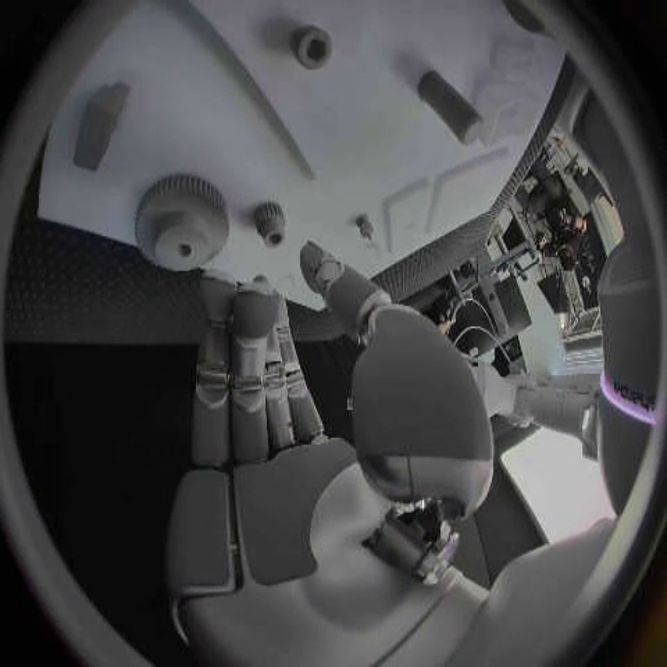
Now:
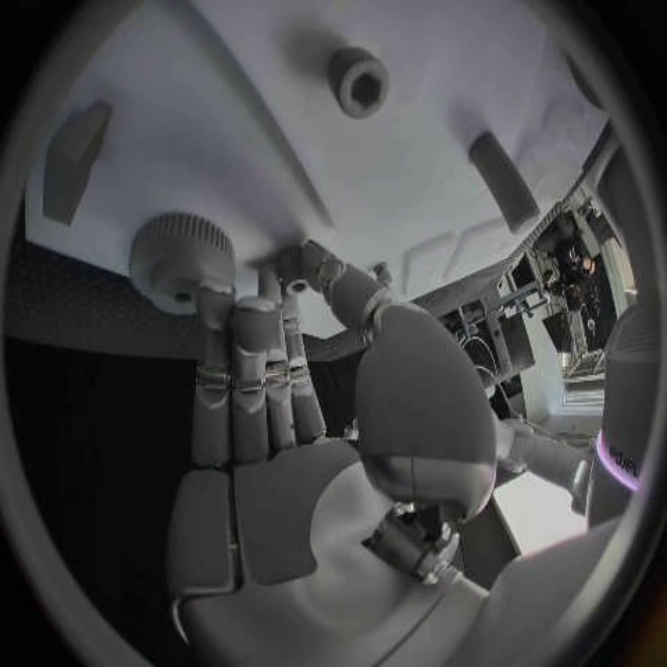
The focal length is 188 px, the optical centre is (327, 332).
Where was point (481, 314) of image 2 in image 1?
[474, 280]
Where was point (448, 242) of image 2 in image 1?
[423, 189]
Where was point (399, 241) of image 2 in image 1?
[376, 190]
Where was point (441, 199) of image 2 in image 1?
[407, 144]
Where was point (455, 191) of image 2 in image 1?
[419, 135]
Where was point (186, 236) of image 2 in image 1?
[187, 192]
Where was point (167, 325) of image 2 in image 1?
[166, 302]
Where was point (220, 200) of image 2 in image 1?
[215, 161]
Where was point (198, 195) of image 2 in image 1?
[196, 157]
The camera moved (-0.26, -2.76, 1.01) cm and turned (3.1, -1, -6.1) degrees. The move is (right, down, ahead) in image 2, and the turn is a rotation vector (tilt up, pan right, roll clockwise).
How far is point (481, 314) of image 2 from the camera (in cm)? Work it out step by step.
Same point in image 1: (474, 280)
Lens distortion: too large to triangulate
Depth ≈ 100.4 cm
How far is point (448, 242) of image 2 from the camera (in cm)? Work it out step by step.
Same point in image 1: (423, 189)
Lens distortion: too large to triangulate
Depth ≈ 14.3 cm
